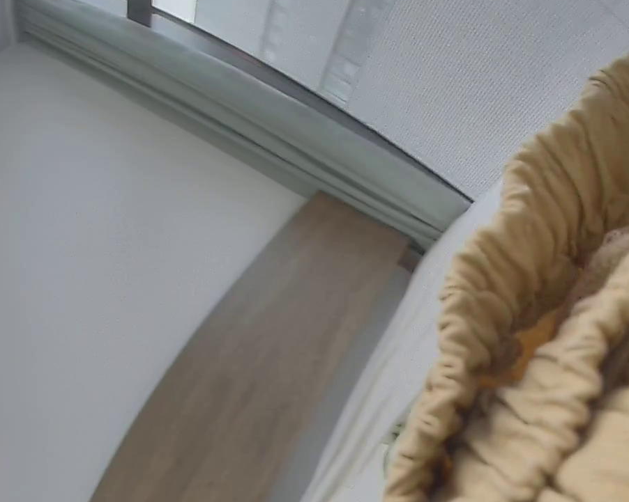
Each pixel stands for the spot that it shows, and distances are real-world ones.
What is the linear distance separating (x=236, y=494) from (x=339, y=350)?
480mm

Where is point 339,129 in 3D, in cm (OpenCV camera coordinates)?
(6.4, -38.5, 118.2)

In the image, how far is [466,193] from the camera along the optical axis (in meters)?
1.15

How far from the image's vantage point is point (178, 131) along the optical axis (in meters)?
1.52

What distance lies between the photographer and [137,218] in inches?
50.14

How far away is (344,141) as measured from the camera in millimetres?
1173

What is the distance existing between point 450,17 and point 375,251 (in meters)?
0.75

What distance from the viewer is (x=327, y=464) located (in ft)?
2.47

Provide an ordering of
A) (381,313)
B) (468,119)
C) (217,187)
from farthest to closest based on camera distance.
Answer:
(217,187) > (381,313) > (468,119)

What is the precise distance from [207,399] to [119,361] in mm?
297

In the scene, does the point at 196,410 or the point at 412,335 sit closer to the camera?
the point at 412,335

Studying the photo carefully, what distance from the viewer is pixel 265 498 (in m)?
0.79

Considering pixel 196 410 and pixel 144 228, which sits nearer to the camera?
pixel 196 410

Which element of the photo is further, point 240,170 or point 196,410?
point 240,170

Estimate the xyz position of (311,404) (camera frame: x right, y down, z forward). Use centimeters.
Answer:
(-2.5, 40.6, 94.1)

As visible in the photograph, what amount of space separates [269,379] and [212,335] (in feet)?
0.68

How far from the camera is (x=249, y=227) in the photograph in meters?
1.33

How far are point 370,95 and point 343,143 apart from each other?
18.6 cm

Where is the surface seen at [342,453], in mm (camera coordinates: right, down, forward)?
(36, 403, 667)

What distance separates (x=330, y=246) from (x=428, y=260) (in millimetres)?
329

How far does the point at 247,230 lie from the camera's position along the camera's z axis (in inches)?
51.97

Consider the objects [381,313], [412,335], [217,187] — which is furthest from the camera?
[217,187]

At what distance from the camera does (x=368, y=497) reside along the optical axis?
326 mm
